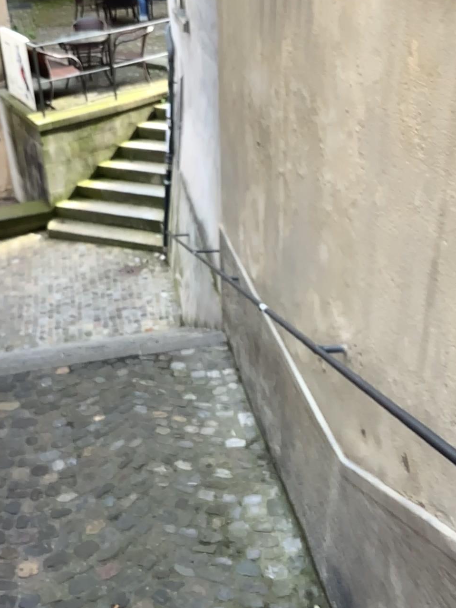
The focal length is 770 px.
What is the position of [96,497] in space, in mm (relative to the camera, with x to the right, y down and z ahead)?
(-641, 941, 3741)

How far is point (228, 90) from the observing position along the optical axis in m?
3.70

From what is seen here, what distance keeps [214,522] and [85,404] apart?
1.24 m

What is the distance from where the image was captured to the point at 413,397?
6.73 feet

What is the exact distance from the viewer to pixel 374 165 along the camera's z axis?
211 cm

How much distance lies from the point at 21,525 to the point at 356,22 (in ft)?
8.82

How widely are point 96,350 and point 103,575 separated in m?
1.86

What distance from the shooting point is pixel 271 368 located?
12.1 feet

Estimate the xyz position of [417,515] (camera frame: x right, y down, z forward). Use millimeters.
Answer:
(503, 561, 2088)

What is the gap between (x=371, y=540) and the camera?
252 centimetres

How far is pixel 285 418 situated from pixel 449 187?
6.39 ft

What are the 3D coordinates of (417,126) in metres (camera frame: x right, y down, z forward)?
(0.44, -0.41, 1.79)

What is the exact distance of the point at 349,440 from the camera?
264cm

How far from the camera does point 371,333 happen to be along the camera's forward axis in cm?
232

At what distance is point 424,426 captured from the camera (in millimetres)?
2007

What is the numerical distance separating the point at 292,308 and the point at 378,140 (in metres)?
1.23

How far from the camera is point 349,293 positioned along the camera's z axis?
2.47 meters
